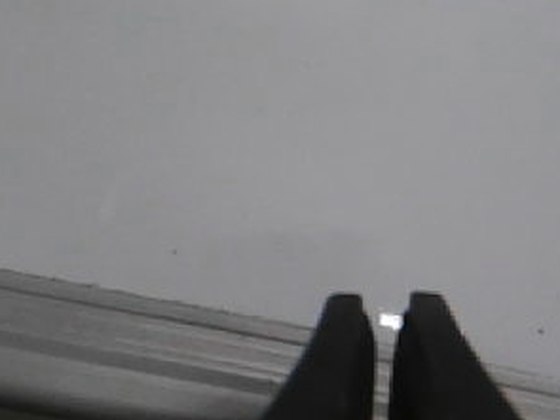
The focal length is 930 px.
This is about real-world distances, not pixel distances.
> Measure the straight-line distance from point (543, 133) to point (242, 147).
approx 57 mm
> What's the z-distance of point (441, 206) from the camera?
Close to 174 mm.
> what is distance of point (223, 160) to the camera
Its depth is about 174 mm.
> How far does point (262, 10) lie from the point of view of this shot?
Looks like 174 mm.
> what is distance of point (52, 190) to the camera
About 174 mm from the camera.
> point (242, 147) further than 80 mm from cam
Yes
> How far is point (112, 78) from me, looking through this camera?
It's roughly 174 mm from the lens.
